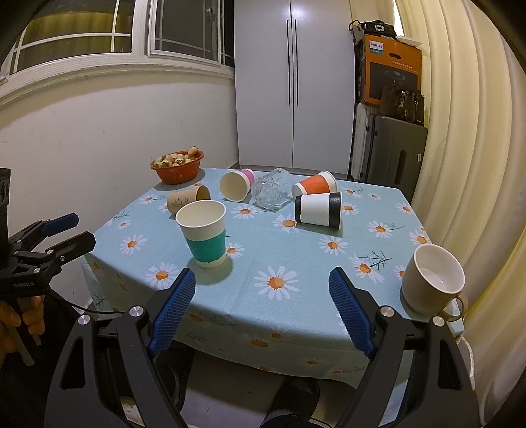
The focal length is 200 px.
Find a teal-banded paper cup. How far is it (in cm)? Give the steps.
Pixel: (201, 219)
Edge pixels: (200, 200), (200, 266)
Size in the image = 266 - 200 = 66 px
True size: about 10.5 cm
Depth = focal length * true size / size in the image = 200 * 10.5 / 66 = 31.8 cm
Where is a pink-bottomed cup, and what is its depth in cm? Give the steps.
Pixel: (234, 184)
Edge pixels: (222, 176), (250, 190)
Size in the image = sqrt((250 - 222)^2 + (190 - 176)^2) = 31 px
True size: about 7.6 cm
Depth = focal length * true size / size in the image = 200 * 7.6 / 31 = 49.0 cm
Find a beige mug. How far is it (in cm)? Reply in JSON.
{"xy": [179, 198], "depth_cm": 41.4}
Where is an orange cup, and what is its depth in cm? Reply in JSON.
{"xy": [324, 181], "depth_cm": 44.4}
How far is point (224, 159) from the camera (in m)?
1.65
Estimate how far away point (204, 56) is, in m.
1.07
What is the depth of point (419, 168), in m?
0.94
